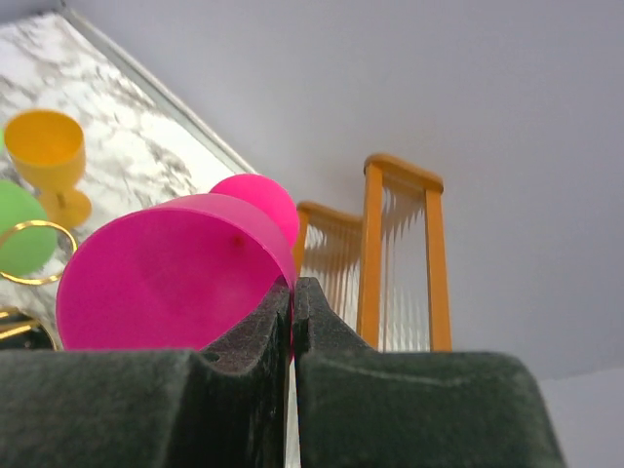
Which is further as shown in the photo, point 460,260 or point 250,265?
point 460,260

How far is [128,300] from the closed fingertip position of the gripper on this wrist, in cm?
7.1

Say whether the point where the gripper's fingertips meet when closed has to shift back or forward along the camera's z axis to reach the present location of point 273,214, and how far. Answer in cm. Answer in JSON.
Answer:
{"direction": "forward", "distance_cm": 13.2}

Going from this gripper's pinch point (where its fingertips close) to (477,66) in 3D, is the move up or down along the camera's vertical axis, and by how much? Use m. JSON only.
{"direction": "up", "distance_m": 0.213}

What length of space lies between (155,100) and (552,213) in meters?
0.710

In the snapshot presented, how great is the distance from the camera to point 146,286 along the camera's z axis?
16.5 cm

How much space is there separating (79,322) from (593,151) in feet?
1.654

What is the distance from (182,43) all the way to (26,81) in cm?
27.5

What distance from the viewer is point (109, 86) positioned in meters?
0.721

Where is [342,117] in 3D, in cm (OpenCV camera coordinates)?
(4.4, -18.0, 58.4)

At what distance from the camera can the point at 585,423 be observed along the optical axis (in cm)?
55.8

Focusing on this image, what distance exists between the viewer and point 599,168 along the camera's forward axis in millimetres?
429

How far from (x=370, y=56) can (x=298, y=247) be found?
27.1 centimetres

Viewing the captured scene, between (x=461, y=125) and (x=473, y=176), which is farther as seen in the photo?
(x=473, y=176)

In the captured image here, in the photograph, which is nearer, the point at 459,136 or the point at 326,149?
the point at 459,136

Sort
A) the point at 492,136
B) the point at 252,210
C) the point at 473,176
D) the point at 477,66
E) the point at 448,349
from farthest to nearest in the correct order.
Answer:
1. the point at 473,176
2. the point at 492,136
3. the point at 477,66
4. the point at 448,349
5. the point at 252,210

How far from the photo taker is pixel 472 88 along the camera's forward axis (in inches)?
17.92

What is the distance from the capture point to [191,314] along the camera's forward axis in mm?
176

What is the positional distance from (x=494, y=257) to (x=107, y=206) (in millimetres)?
612

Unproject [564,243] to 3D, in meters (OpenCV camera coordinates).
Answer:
(0.332, 0.010, 0.504)

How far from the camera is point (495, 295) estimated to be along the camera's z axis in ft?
2.039

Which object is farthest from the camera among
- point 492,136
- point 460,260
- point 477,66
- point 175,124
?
point 175,124

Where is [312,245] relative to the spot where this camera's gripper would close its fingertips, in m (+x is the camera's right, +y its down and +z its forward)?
(0.005, -0.003, 0.482)

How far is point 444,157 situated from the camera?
52.9 centimetres

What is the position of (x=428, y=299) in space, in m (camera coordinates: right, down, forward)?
(0.123, 0.069, 0.411)

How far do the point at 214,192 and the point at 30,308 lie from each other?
0.404 meters

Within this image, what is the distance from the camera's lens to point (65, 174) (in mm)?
466
